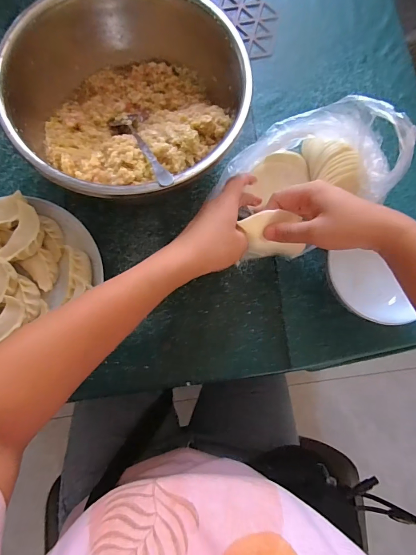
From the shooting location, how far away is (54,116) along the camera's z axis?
1.374ft

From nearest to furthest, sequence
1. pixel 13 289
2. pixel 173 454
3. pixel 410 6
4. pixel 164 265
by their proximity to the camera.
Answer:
pixel 164 265 → pixel 13 289 → pixel 173 454 → pixel 410 6

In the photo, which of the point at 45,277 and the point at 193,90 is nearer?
the point at 45,277

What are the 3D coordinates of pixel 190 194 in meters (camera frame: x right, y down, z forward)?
(-0.023, -0.107, 0.443)

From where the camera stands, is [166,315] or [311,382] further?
[311,382]

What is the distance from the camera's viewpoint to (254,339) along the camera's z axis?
0.406m

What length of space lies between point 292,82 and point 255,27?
0.340 feet

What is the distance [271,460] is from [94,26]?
1.953 feet

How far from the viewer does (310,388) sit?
3.585 feet

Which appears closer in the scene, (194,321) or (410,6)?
(194,321)

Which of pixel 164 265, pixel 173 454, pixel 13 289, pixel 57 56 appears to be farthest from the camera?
pixel 173 454

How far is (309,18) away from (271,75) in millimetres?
128

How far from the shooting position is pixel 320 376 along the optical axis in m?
1.105

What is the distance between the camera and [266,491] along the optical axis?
26.2 cm

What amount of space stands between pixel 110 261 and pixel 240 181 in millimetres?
180

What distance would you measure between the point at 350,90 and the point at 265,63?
5.02 inches

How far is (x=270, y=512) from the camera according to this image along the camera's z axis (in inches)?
9.68

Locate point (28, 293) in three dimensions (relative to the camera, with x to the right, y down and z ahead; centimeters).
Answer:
(-19.5, 1.7, 37.2)

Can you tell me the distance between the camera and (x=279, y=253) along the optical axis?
0.398 metres

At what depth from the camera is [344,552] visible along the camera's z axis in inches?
9.06

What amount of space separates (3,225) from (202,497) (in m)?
0.334

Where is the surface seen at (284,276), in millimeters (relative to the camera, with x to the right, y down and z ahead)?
(93, -2, 424)

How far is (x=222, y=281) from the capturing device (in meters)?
0.418
